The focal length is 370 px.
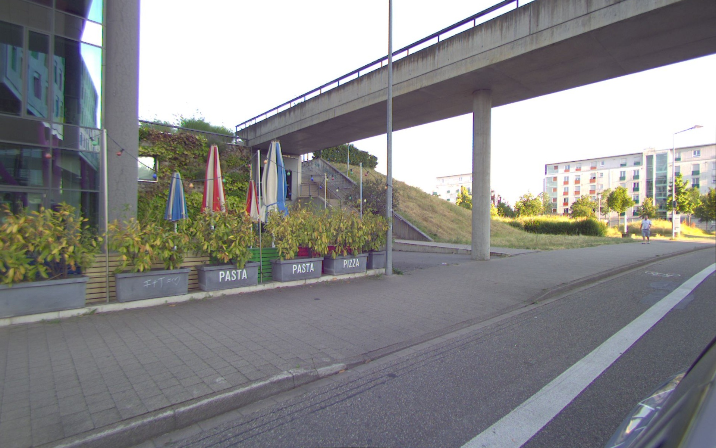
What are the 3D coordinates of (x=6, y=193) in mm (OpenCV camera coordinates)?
(-10304, -738, 10987)

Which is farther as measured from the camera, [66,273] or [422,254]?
[422,254]

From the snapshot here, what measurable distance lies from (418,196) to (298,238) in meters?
21.8

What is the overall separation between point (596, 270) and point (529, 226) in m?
30.0

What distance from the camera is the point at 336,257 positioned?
803cm

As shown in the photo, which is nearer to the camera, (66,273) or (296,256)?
(66,273)

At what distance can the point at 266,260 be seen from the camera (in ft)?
25.5

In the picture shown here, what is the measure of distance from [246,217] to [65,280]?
2745 mm

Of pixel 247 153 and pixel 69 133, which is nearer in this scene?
pixel 69 133

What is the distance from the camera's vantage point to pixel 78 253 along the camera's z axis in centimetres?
550

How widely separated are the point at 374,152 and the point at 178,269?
2701 cm

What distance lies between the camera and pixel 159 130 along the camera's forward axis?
71.1ft

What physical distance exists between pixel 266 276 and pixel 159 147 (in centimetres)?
1341

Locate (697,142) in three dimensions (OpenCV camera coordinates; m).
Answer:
(73.94, -16.03, 79.56)

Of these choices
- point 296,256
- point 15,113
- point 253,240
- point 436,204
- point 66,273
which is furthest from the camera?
point 436,204

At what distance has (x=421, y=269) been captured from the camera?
31.5ft

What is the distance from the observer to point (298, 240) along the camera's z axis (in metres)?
7.50

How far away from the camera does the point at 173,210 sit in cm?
1543

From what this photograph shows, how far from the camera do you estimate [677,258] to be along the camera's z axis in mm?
14171

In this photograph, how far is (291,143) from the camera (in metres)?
21.0

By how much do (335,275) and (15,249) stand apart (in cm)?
530

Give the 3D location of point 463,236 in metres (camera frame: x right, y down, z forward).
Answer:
(5.76, 0.86, 19.27)

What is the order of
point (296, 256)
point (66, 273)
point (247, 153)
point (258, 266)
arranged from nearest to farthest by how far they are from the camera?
point (66, 273)
point (258, 266)
point (296, 256)
point (247, 153)
